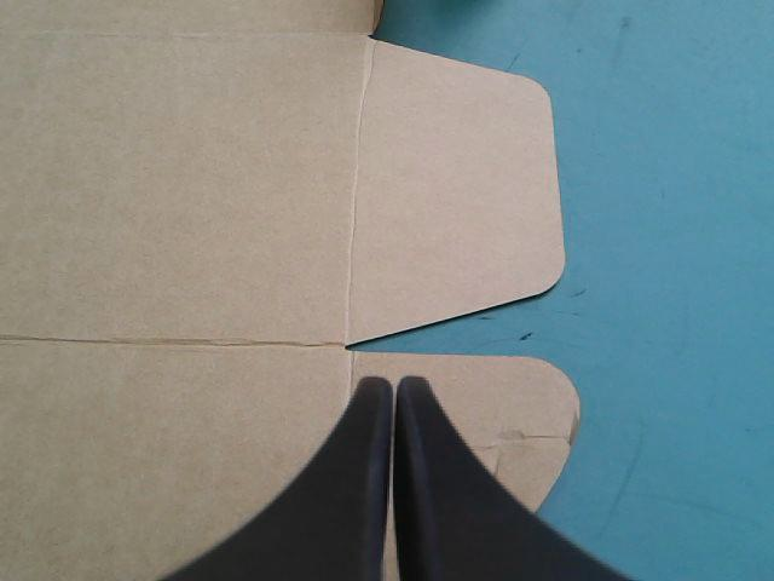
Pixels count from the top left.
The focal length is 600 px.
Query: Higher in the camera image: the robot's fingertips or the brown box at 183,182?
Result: In the camera image, the brown box at 183,182 appears higher than the robot's fingertips.
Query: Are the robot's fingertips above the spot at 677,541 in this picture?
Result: Yes.
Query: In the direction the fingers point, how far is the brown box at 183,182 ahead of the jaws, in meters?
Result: Close to 0.189m.
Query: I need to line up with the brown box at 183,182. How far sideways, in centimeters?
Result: 10.2cm left, approximately.
